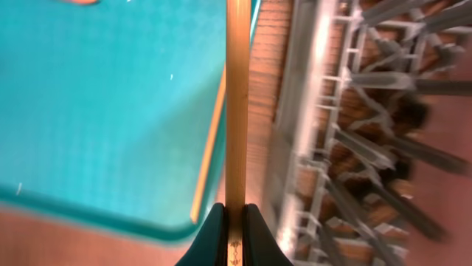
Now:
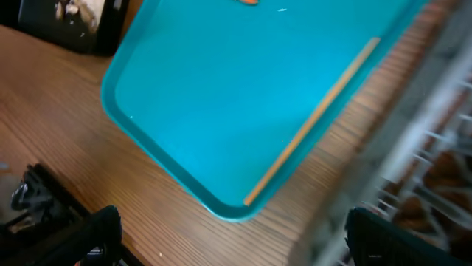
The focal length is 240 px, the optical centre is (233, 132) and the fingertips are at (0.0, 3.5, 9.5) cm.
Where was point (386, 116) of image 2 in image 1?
[284, 75]
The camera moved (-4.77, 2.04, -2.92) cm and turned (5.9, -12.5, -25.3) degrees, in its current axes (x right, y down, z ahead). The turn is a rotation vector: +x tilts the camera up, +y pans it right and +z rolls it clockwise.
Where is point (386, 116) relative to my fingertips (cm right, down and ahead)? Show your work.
Match in image 1: (284, 75)
Lens distortion: small
With the camera's turn undone = (284, 75) rotated by (-5.9, 12.5, 25.3) degrees = (356, 137)
Disparity in x = 356 − 386 = -30 px
Pixels from centre = 356 − 233 = 123 px
Depth = (focal length × move right − pixels from centre × move ahead) ÷ disparity = (240 × (-4.77) − 123 × (-2.92)) ÷ (-30) = (-1144.8 − (-359.16)) ÷ (-30) = -785.64 ÷ (-30) = 26.2 cm
Right of the camera = (x − centre x) × depth ÷ focal length = (386 − 233) × 26.2 ÷ 240 = 16.7 cm
Down from the camera = (y − centre y) × depth ÷ focal length = (116 − 132) × 26.2 ÷ 240 = -1.7 cm
From the fingertips = (right, down, depth) − fingertips = (16.7, -1.7, 26.2) − (0.0, 3.5, 9.5) = (16.7, -5.2, 16.7) cm
If I closed now, would that point be between the fingertips? no
